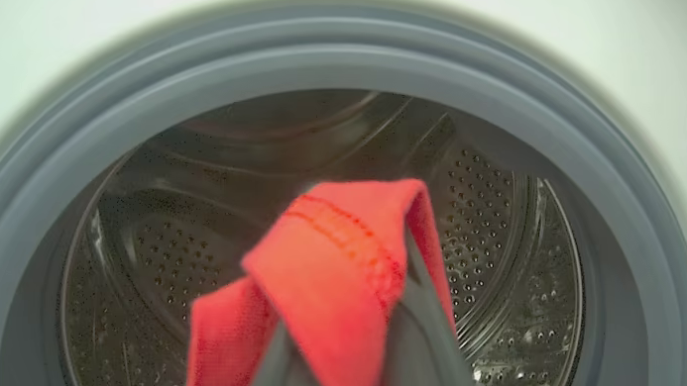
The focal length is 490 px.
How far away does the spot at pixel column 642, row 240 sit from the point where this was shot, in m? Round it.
0.18
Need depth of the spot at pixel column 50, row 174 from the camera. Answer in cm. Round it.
17
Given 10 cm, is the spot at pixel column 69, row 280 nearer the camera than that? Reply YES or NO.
NO
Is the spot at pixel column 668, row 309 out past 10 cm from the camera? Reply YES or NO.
YES
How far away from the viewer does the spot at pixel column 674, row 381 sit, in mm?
206
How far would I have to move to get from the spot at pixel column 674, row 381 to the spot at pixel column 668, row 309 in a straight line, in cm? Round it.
3
